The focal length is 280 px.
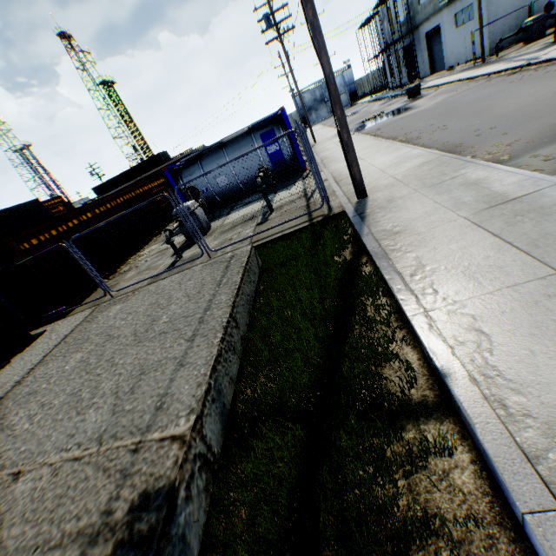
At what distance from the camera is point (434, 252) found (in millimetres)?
4027

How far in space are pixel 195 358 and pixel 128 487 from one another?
137 cm

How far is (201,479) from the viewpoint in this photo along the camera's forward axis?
95.4 inches

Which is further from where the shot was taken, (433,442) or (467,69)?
(467,69)

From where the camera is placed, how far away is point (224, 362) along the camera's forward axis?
11.2ft

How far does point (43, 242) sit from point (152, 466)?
1077cm

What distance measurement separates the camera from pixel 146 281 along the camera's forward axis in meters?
9.25

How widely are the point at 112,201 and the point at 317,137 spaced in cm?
1963

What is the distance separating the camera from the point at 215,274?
18.2 ft

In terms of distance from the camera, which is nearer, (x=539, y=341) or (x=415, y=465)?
(x=415, y=465)

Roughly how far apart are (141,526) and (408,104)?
2556cm

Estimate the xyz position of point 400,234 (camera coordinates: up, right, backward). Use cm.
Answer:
(77, 215, -486)

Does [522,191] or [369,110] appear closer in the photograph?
[522,191]

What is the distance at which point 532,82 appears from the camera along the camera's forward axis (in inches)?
423

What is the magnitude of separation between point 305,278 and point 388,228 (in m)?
1.84

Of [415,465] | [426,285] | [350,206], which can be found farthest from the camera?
[350,206]

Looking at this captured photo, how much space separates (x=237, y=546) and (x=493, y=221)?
4.88 meters

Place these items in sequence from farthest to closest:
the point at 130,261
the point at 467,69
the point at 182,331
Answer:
the point at 467,69 > the point at 130,261 > the point at 182,331

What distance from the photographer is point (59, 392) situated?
4.15 m

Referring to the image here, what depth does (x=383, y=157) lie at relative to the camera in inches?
384

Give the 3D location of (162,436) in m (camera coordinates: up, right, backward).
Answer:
(-1.47, -1.08, -2.58)

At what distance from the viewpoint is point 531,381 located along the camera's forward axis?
2158mm

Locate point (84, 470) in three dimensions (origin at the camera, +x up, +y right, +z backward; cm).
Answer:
(-182, -183, -263)
